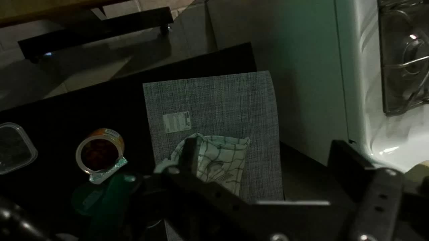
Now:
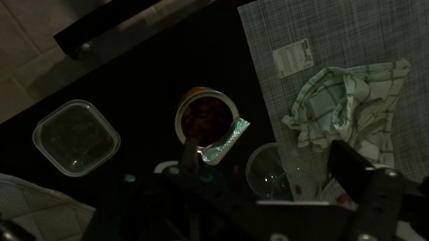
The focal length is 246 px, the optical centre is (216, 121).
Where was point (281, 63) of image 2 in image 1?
[168, 123]
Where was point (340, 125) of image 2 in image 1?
hidden
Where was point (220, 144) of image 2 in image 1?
[104, 171]
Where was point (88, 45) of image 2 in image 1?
[50, 53]
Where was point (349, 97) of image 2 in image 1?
[199, 157]
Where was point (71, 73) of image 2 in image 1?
[28, 73]
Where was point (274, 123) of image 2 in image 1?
[157, 162]
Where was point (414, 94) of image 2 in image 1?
[260, 160]
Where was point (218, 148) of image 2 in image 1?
[101, 174]
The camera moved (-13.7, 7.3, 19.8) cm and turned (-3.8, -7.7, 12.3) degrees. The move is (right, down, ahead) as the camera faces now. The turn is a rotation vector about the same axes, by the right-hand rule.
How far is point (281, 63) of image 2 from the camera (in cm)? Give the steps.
Same point in image 1: (168, 123)
Lens distortion: small
Corrected for the turn = (168, 123) rotated by (3.8, 7.7, -12.3) degrees = (201, 113)
Shift in x = 201 - 281 = -80 px
Pixels from centre = 201 - 216 = -15 px
Depth = (focal length × move right - pixels from centre × move ahead) / shift = (246 × (-13.7) - (-15) × 19.8) / (-80) = (-3370.2 - (-297)) / (-80) = -3073.2 / (-80) = 38.4 cm
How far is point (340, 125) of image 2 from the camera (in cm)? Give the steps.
Same point in image 1: hidden, so can't triangulate
Estimated depth ≈ 35.5 cm
